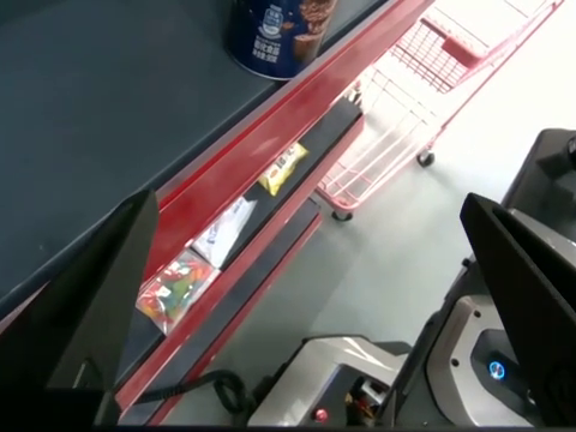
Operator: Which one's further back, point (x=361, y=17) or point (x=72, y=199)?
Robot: Point (x=361, y=17).
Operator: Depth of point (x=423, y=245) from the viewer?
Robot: About 56.7 inches.
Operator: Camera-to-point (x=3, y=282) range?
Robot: About 6.2 inches.
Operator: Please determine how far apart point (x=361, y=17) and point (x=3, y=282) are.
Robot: About 11.7 inches.
